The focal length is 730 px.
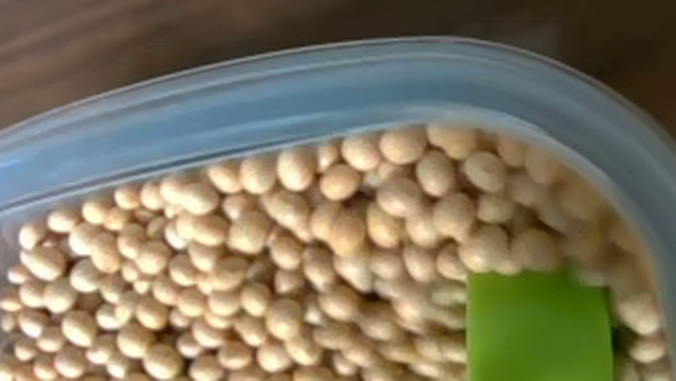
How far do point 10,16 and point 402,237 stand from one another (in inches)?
5.64

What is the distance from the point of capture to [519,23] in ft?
0.505

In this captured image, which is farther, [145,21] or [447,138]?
[145,21]

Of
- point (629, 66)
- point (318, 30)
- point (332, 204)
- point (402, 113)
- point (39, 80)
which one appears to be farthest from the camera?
point (39, 80)

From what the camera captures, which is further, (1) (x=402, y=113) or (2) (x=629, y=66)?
(2) (x=629, y=66)

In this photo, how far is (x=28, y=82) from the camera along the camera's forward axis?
8.40 inches

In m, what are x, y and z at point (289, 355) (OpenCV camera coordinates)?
(-0.008, 0.029, 0.131)

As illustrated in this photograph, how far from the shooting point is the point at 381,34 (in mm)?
168

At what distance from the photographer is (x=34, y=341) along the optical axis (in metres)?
0.159

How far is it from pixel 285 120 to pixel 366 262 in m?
0.029

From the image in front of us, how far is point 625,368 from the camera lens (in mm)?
111

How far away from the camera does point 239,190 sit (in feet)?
0.423

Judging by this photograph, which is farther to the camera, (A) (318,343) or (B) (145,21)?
(B) (145,21)

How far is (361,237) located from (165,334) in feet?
0.156

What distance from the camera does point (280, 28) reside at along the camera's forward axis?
17.8 cm

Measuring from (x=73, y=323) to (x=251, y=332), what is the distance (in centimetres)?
3.9

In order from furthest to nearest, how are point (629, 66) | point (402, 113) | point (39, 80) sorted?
point (39, 80), point (629, 66), point (402, 113)

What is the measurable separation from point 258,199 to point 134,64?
0.086m

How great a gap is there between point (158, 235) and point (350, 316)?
40mm

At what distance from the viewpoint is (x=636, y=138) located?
0.086 m

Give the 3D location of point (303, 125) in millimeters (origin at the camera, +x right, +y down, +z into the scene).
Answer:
(-4, -9, 105)

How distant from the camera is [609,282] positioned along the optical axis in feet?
0.346

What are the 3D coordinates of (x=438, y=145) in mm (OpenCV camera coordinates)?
(15, -7, 109)
